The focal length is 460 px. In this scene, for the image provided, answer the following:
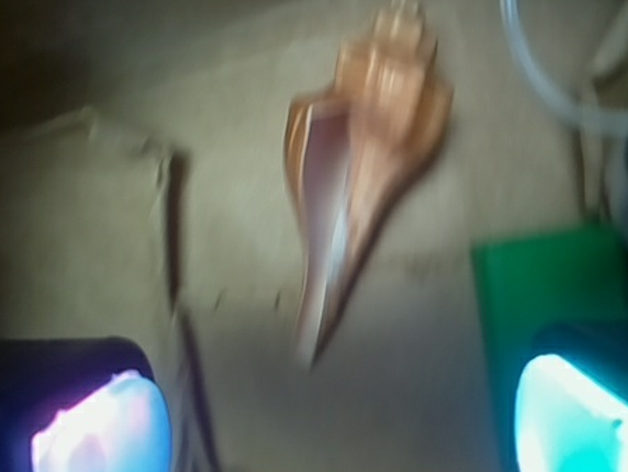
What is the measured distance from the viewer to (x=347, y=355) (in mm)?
116

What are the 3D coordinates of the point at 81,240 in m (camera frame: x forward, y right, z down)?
(0.126, -0.064, 0.001)

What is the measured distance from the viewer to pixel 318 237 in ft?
0.343

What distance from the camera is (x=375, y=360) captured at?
0.115 metres

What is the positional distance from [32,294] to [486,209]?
12.5cm

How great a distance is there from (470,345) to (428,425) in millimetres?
22

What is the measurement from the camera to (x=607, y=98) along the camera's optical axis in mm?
99

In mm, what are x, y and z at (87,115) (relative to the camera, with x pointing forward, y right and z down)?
(124, -63, -33)

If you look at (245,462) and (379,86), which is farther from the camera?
(245,462)

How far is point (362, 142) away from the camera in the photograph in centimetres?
9.3

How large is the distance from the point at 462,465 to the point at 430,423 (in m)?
0.013

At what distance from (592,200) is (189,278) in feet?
0.329

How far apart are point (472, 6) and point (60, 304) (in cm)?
13.4

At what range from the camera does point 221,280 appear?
120 millimetres

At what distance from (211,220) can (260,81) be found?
0.125 ft

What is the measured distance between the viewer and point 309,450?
0.118 meters

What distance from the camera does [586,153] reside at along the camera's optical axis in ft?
0.340

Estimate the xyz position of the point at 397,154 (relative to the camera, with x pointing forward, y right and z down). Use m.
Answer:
(0.093, 0.017, -0.016)

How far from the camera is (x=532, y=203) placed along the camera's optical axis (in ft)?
0.352
